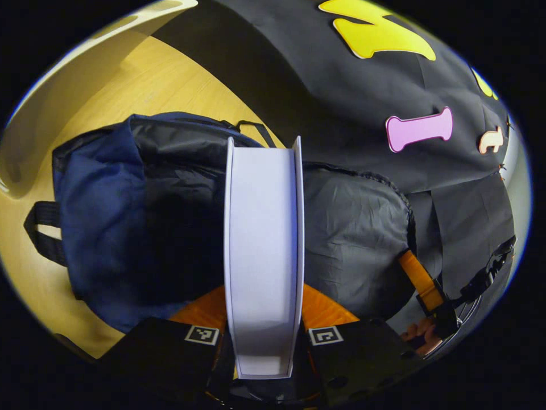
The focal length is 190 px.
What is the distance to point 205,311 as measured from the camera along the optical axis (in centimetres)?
8.5

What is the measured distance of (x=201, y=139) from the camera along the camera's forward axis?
18.0cm

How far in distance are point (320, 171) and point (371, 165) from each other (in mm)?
535

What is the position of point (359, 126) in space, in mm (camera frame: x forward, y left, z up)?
(446, -259, 263)

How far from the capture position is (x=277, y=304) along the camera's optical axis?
8.6 cm

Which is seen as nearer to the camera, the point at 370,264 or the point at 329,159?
the point at 370,264

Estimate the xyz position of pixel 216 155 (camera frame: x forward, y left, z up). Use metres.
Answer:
(0.210, 0.069, 0.071)

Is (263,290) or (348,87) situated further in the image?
(348,87)

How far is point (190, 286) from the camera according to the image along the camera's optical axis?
0.571 feet

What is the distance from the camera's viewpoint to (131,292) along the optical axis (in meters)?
0.116

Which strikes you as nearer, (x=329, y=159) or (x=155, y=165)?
(x=155, y=165)

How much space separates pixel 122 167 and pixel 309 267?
223 mm

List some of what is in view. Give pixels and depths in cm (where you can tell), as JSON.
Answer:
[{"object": "dark blue cloth schoolbag", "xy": [95, 222]}, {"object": "smooth light wooden table", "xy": [140, 80]}, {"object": "white paper book", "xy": [263, 256], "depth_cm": 9.1}]

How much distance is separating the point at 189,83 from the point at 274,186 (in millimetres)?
352

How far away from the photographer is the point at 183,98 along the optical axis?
24.9cm

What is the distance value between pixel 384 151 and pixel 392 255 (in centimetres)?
49.4

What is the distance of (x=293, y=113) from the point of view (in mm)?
450

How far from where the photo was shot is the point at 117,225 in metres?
0.124
